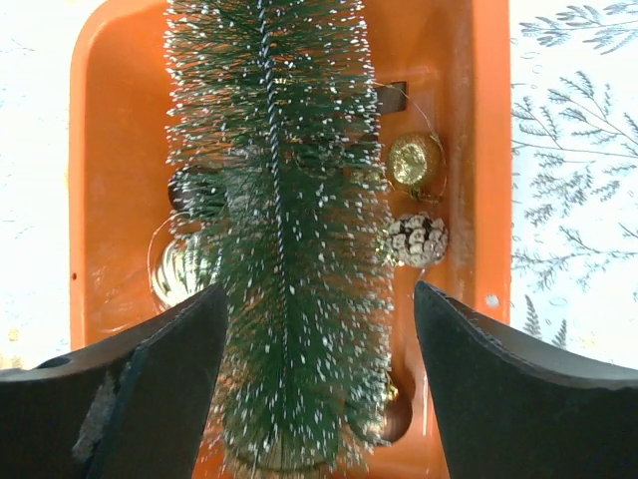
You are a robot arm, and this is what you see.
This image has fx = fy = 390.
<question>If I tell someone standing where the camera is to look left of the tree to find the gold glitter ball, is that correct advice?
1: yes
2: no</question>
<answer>2</answer>
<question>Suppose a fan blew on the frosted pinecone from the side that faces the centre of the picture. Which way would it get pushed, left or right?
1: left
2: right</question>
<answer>2</answer>
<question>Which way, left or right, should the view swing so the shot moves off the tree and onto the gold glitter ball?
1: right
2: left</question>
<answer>1</answer>
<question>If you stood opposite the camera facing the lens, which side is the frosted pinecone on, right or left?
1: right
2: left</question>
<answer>2</answer>
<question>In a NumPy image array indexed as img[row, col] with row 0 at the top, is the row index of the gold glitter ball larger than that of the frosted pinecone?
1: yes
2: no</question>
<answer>2</answer>
